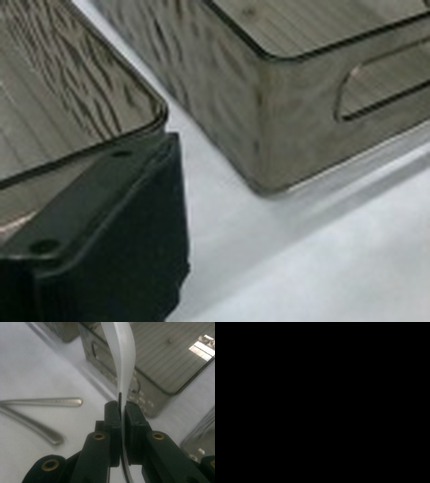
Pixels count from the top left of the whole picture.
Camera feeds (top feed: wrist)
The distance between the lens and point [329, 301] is 23.2 centimeters.
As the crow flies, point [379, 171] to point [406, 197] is 1.9 centimeters.
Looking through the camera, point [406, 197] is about 26.7 centimeters away.
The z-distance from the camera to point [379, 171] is 27.8 centimeters.
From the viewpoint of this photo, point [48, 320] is 6.8 centimeters away.
